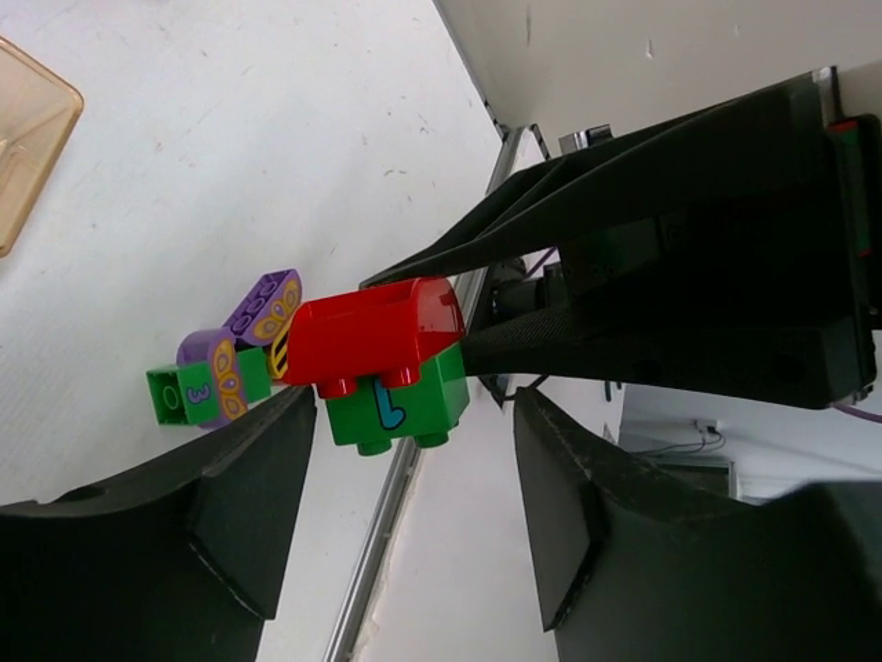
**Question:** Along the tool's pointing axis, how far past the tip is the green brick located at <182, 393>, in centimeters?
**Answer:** That'd be 7.6 cm.

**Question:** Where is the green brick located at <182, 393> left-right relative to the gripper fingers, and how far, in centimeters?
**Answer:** It's 12.8 cm left.

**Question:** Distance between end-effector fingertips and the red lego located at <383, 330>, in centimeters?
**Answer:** 3.1 cm in a straight line.

